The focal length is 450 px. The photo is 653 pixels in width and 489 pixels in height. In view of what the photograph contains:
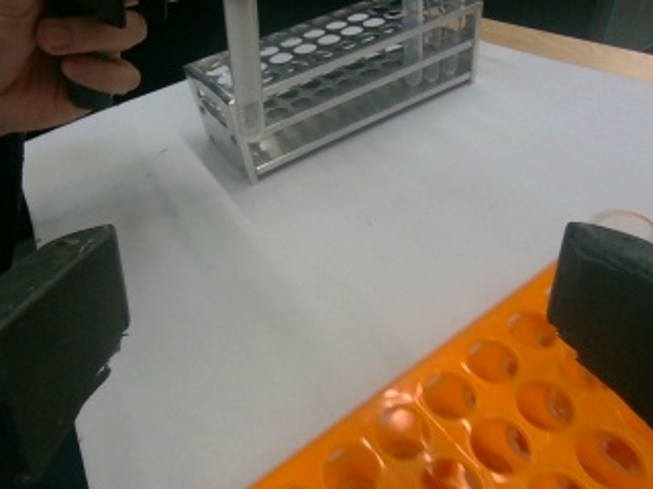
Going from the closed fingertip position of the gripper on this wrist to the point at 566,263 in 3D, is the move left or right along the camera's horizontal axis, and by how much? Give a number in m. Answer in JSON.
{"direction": "right", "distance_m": 0.041}

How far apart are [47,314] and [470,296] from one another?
0.225m

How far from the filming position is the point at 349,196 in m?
0.332

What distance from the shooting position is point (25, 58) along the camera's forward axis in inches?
9.79

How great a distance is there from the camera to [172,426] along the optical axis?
0.717 feet

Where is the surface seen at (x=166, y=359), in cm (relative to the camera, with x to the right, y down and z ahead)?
(-9.1, 6.6, 24.8)

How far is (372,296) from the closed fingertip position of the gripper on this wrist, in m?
0.153

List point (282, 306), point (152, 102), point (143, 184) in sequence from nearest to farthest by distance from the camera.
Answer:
point (282, 306) → point (143, 184) → point (152, 102)

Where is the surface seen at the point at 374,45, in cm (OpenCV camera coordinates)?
(3.7, -15.6, 34.9)

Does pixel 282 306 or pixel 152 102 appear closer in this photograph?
pixel 282 306

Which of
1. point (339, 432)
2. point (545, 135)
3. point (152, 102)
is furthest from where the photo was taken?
point (152, 102)

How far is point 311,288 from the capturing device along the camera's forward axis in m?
0.273

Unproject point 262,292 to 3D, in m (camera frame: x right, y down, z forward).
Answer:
(-0.040, 0.030, 0.275)

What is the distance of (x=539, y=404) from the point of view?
15.8 cm

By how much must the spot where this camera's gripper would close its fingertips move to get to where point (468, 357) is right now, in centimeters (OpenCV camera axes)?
(5.1, 3.7, 5.9)

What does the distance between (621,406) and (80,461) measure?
0.237 metres

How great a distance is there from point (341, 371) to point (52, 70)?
254 mm

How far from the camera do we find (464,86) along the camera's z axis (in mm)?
429

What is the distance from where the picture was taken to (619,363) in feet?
0.252

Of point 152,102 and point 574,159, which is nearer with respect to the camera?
point 574,159

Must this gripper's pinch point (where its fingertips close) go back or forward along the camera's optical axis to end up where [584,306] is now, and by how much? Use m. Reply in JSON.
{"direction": "back", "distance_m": 0.032}

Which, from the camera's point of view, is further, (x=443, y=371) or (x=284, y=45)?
(x=284, y=45)

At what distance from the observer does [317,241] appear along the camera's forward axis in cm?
30.2

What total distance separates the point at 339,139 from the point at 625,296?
1.097 feet

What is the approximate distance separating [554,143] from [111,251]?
349 mm

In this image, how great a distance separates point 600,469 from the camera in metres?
0.141

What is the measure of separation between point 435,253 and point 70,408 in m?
0.237
